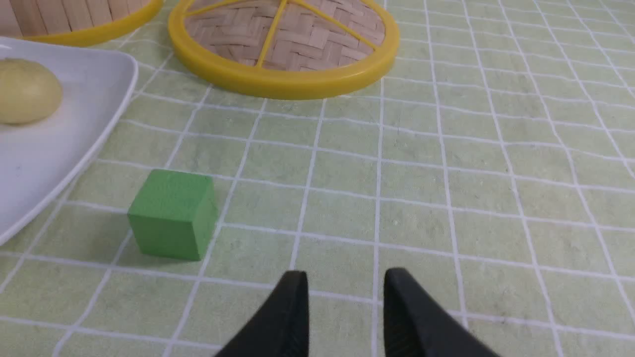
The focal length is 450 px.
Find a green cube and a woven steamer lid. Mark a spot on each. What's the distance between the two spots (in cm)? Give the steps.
Green cube: pixel (174, 214), depth ≈ 23.0 cm
Woven steamer lid: pixel (283, 44), depth ≈ 38.9 cm
Offset in the image plane ≈ 14.3 cm
Depth offset = 38.9 - 23.0 = 15.9 cm
Total distance = √(offset in the image plane² + depth offset²) = √(14.3² + 15.9²) = 21.4 cm
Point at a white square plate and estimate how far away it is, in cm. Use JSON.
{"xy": [60, 148], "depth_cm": 30.2}
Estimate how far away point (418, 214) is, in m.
0.291
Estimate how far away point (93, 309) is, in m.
0.226
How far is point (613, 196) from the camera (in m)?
0.321
